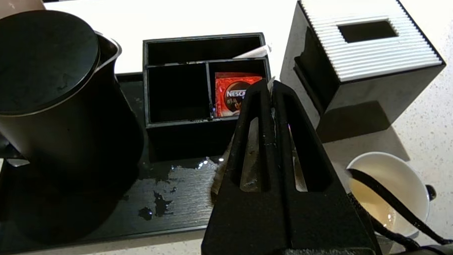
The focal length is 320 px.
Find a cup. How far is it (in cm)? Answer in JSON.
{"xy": [379, 164], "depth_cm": 36.1}
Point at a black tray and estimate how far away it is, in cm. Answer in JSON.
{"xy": [41, 219], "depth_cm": 37.6}
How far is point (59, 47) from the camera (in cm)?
28.5
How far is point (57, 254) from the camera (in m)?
0.361
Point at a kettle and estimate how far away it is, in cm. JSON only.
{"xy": [29, 71], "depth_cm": 27.1}
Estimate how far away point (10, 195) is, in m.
0.385
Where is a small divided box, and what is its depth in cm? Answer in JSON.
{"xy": [364, 61], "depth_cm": 34.7}
